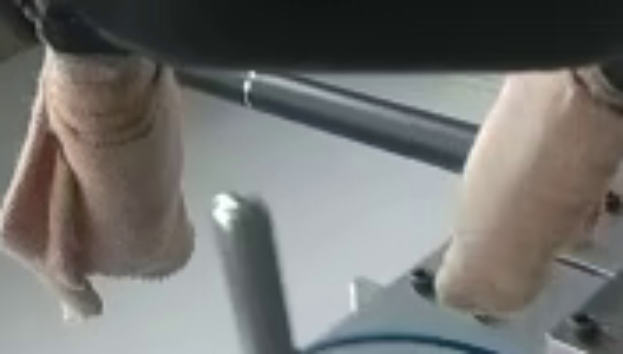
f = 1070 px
the spot at pixel column 15, row 122 or the spot at pixel column 398, row 115 farther away:
spot at pixel column 15, row 122
depth at the spot at pixel column 338, row 235 (cm):
173
the spot at pixel column 228, row 153 → the spot at pixel column 338, row 235 length (cm):
38
Euclidean the spot at pixel column 398, row 115–the spot at pixel column 391, row 129 (cm):
1
depth margin the spot at pixel column 228, row 153 over the spot at pixel column 621, row 182 (cm):
154
camera proximity the spot at pixel column 391, row 129 vs the spot at pixel column 596, row 299:
spot at pixel column 596, row 299
straight-line distance the spot at pixel column 621, row 182 to the spot at pixel column 596, row 299 (cm):
9
